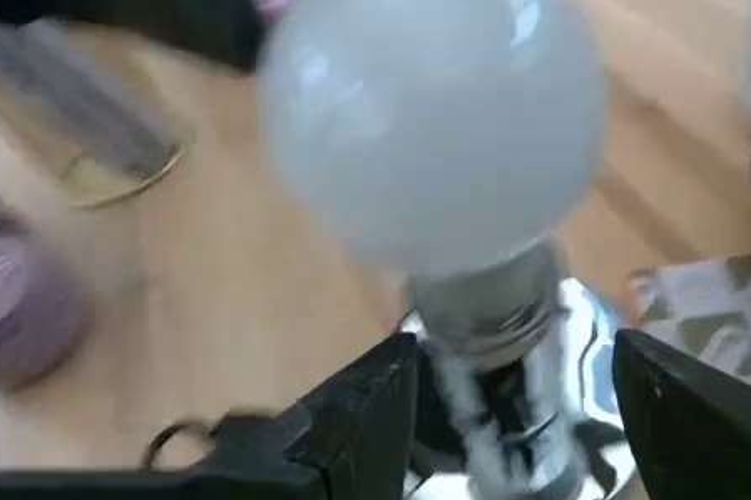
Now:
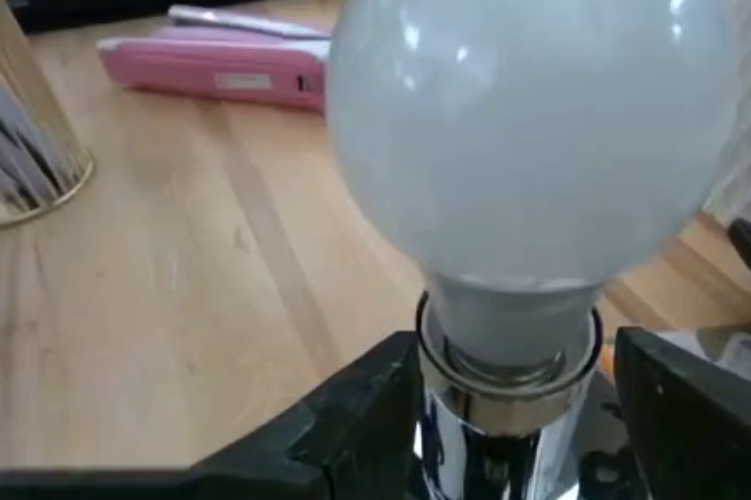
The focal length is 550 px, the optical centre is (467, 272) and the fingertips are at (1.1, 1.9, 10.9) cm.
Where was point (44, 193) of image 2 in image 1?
[153, 164]
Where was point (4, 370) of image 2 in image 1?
[141, 317]
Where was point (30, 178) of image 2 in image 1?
[140, 154]
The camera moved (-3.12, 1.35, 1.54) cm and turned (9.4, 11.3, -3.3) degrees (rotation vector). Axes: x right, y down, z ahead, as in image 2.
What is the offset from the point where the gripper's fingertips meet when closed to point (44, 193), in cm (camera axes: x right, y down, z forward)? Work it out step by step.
Match in image 1: (153, 164)
Lens distortion: small
Corrected for the turn = (153, 164) rotated by (-9.4, -11.3, 3.3) degrees = (4, 224)
Shift in x = 4 - 44 = -40 px
Pixels from centre = 4 - 467 = -463 px
Depth = (focal length * move right - pixels from centre * move ahead) / shift = (550 * (-3.12) - (-463) * 1.54) / (-40) = (-1716 - (-713.02)) / (-40) = -1002.98 / (-40) = 25.1 cm
Right of the camera: about -19.6 cm
Down from the camera: about -3.7 cm
Offset = (right, down, depth) - fingertips = (-19.6, -3.7, 25.1) - (1.1, 1.9, 10.9) = (-20.7, -5.6, 14.2) cm
Is that point where the fingertips would close? no
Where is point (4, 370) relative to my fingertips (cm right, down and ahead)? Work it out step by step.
Match in image 1: (141, 317)
Lens distortion: small
Corrected for the turn = (141, 317) rotated by (-9.4, -11.3, 3.3) degrees = (-45, 399)
Shift in x = -45 - 4 = -49 px
Pixels from centre = -45 - 467 = -512 px
Depth = (focal length * move right - pixels from centre * move ahead) / shift = (550 * (-3.12) - (-512) * 1.54) / (-49) = (-1716 - (-788.48)) / (-49) = -927.52 / (-49) = 18.9 cm
Right of the camera: about -16.1 cm
Down from the camera: about 3.4 cm
Offset = (right, down, depth) - fingertips = (-16.1, 3.4, 18.9) - (1.1, 1.9, 10.9) = (-17.2, 1.5, 8.0) cm
Is that point where the fingertips would close? no
